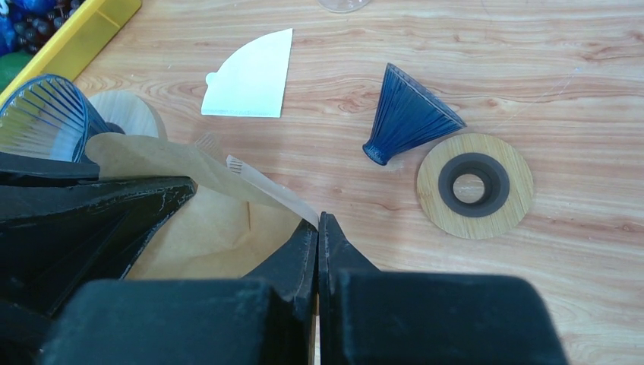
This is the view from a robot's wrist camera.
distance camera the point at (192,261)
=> 0.181 m
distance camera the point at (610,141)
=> 0.297 m
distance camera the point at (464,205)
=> 0.303 m
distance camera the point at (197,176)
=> 0.163 m
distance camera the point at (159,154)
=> 0.148 m
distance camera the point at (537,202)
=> 0.304 m
